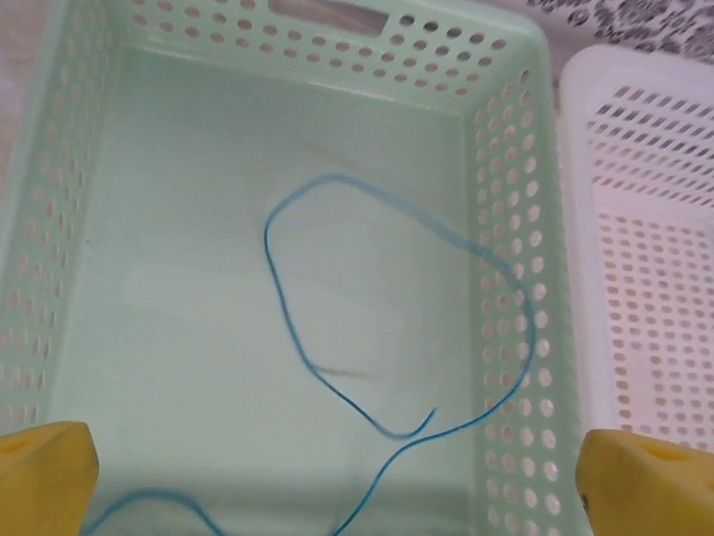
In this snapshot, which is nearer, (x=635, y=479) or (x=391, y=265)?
(x=635, y=479)

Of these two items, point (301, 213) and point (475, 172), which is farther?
point (475, 172)

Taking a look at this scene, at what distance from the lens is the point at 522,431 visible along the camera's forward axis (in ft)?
0.844

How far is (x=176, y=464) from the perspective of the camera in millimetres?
243

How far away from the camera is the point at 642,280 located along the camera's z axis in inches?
14.52

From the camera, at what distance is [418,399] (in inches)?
11.48

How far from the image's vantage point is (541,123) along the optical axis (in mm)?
273

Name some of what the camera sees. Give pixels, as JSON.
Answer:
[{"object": "single blue cable", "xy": [265, 249]}]

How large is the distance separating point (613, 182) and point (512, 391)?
0.613 ft

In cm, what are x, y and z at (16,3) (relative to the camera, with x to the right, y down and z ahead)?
(-20.6, -16.0, 28.3)

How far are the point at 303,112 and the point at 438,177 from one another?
0.330ft

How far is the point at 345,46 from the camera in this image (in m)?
0.297

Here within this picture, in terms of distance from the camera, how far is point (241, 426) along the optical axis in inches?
10.16

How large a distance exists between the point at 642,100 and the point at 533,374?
0.577 ft

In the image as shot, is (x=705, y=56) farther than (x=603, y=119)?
Yes

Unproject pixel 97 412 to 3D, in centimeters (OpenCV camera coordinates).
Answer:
(-13.2, 7.3, 23.8)

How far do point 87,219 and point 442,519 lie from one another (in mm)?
260

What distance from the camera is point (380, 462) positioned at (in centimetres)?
27.5
